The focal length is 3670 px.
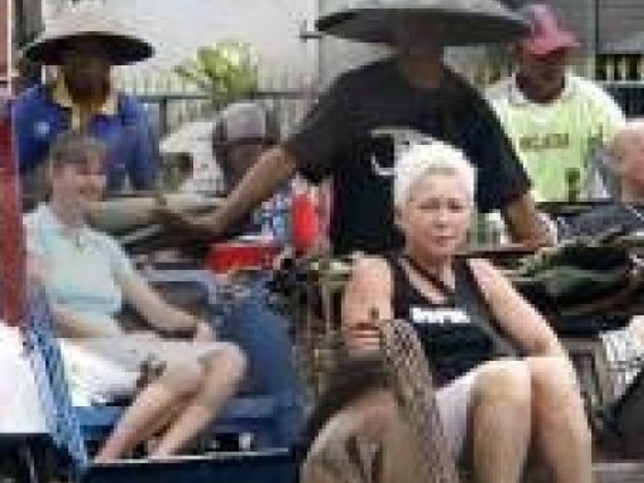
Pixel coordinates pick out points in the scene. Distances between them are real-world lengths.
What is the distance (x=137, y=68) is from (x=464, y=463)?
671 inches

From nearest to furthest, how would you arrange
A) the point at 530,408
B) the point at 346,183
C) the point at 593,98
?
the point at 530,408
the point at 346,183
the point at 593,98

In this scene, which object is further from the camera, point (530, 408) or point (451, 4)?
point (451, 4)

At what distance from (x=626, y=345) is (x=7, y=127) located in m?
2.88

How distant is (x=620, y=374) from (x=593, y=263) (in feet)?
1.07

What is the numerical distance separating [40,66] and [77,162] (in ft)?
6.96

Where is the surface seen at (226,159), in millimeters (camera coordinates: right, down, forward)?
(-377, -324, 14560)

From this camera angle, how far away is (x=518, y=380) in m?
9.46

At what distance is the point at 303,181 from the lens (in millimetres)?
12079

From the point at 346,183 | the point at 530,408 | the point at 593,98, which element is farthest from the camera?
the point at 593,98

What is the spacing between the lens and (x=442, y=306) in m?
9.99

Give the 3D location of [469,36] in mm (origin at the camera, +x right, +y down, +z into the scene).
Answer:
(473, -658, 11742)

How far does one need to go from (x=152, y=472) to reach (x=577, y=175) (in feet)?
11.3

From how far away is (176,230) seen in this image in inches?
492

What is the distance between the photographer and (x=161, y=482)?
11639 mm

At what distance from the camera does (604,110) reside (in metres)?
14.7

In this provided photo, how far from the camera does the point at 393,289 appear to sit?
9.94 m

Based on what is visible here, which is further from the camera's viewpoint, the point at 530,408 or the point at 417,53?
the point at 417,53

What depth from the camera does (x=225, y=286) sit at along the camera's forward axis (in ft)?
40.9

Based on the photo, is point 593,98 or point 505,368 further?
point 593,98

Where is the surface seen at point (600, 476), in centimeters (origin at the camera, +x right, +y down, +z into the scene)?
(75, 63, 983)

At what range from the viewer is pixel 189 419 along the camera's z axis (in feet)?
38.5

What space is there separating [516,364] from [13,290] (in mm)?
2938
